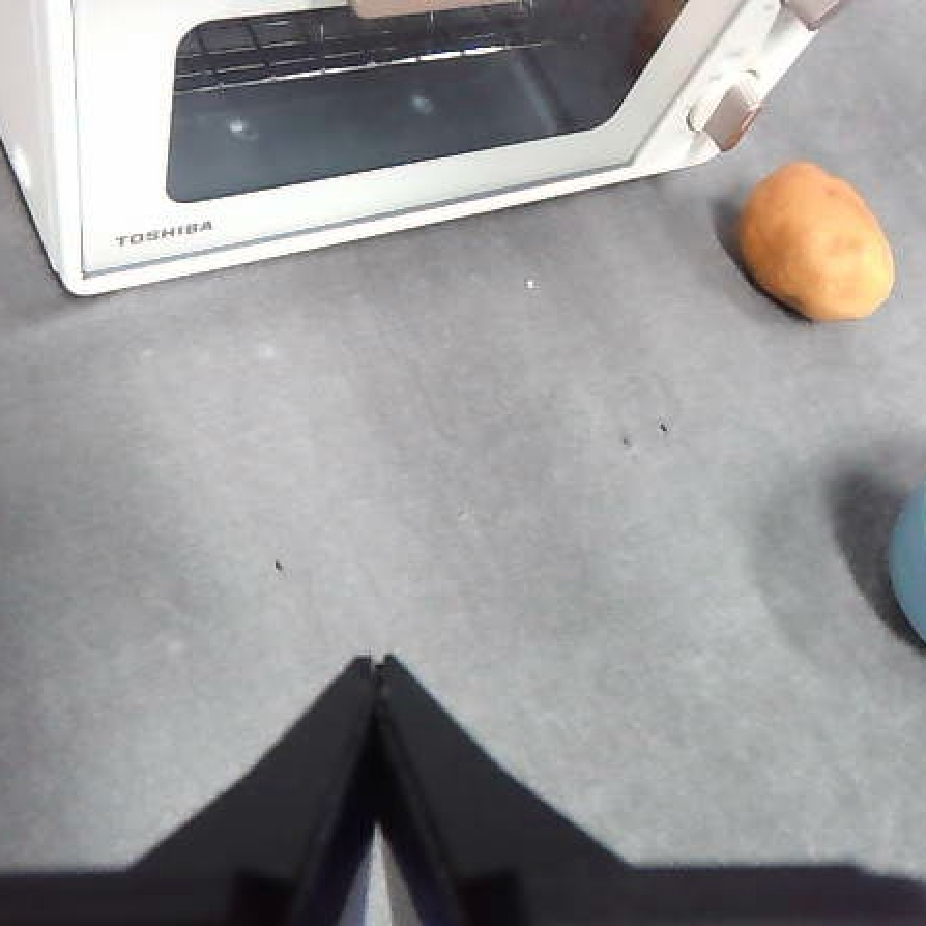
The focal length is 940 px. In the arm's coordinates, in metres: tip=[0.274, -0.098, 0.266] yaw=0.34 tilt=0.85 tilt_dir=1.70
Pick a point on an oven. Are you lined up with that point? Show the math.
Oven: at (380, 106)
Spot straight below the gripper: (220, 890)
Gap right in the picture ≈ 0.054 m
Gap up in the picture ≈ 0.371 m
Picture right, in the arm's axes = (cos(yaw), sin(yaw)) = (cos(0.34), sin(0.34)) = (0.943, 0.333)
Picture up, in the arm's axes = (-sin(yaw), cos(yaw)) = (-0.333, 0.943)
Move = gap right · picture right + gap up · picture up = 0.054 · (0.943, 0.333) + 0.371 · (-0.333, 0.943) = (-0.073, 0.368) m
Target = tip + move = (0.274, -0.098) + (-0.073, 0.368) = (0.201, 0.270) m
Distance to move = √((-0.073)² + 0.368²) = 0.375 m
Lined up (within 0.02 m)? 0.375 ≥ 0.02, so no
